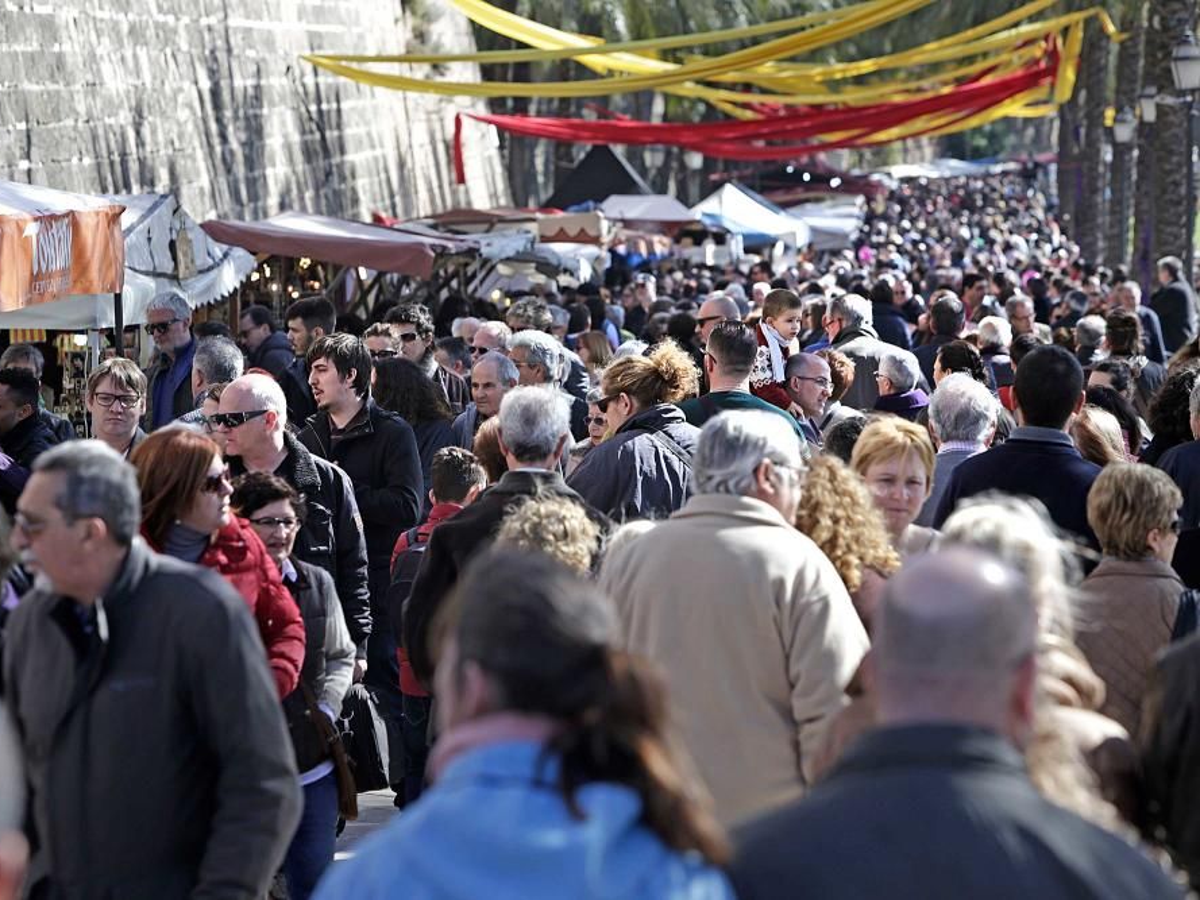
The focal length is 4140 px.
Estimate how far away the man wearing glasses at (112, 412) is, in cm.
1571.9
